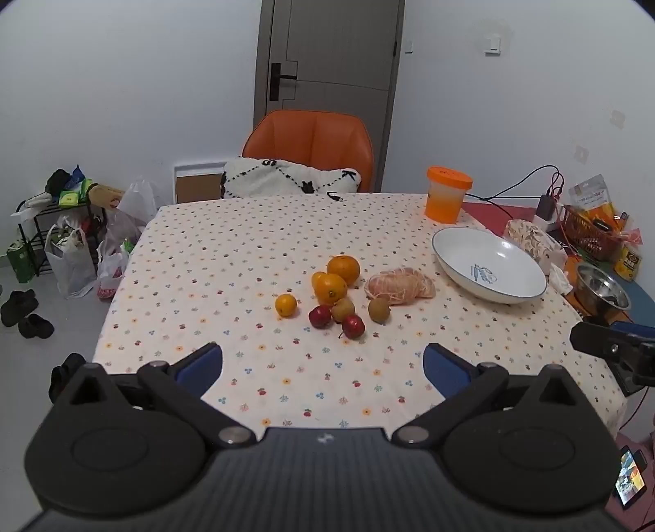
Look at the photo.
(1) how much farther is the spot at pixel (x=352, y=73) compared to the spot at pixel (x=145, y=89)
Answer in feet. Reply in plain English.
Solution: The distance from the camera to the spot at pixel (x=352, y=73) exceeds that to the spot at pixel (x=145, y=89) by 1.0 feet.
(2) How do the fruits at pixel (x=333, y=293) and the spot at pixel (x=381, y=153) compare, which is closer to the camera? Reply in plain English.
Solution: Out of the fruits at pixel (x=333, y=293) and the spot at pixel (x=381, y=153), closest to the camera is the fruits at pixel (x=333, y=293).
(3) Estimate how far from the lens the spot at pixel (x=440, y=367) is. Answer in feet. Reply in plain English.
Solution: The camera is separated from the spot at pixel (x=440, y=367) by 0.4 feet.
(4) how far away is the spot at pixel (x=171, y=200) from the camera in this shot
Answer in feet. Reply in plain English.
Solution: From where the picture was taken, the spot at pixel (x=171, y=200) is about 5.4 feet away.
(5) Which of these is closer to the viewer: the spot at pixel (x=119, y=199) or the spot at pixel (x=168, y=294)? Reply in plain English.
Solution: Of the two, the spot at pixel (x=119, y=199) and the spot at pixel (x=168, y=294), the one nearest the camera is the spot at pixel (x=168, y=294).
